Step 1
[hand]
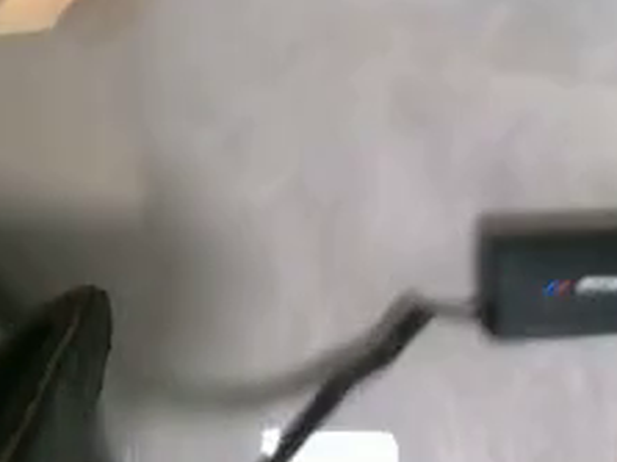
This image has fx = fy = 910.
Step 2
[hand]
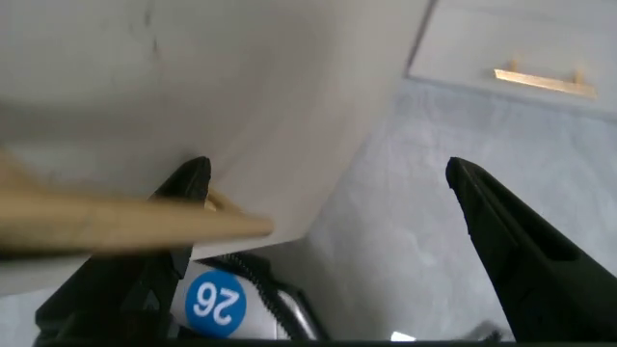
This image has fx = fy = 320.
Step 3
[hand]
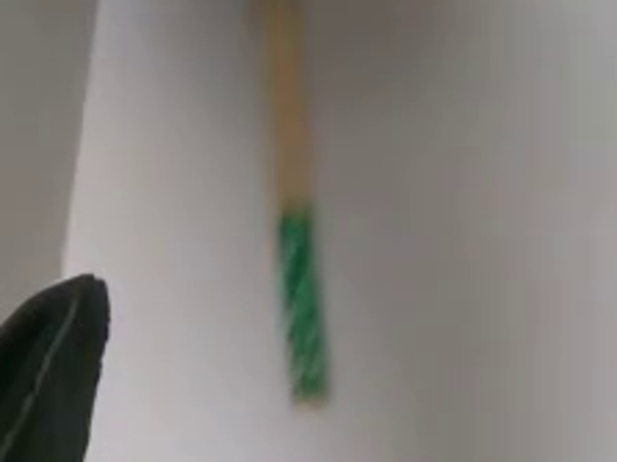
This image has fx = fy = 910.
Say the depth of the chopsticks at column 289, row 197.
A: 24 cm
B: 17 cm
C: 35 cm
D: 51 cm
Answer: C
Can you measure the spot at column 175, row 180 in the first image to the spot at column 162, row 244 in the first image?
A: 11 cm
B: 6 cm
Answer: B
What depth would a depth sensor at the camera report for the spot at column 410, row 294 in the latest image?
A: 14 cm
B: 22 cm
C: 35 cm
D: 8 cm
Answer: C
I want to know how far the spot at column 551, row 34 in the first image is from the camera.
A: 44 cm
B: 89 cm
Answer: B
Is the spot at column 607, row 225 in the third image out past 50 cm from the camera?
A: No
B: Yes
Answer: A
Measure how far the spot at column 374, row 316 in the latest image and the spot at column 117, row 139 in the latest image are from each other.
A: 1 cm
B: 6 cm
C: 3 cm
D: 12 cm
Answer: D
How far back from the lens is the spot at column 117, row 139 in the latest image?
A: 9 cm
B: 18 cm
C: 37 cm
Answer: C
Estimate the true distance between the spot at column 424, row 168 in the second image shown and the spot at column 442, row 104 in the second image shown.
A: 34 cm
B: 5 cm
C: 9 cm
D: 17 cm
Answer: D
